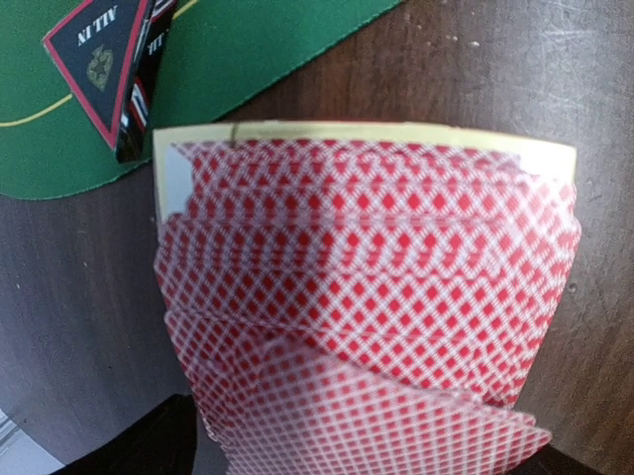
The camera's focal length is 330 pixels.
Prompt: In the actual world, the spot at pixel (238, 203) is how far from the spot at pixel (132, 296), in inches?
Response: 3.2

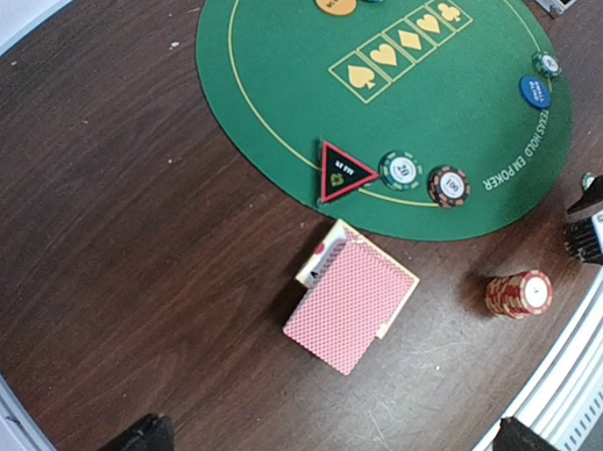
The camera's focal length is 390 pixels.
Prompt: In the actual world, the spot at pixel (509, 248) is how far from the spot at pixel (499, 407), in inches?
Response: 6.6

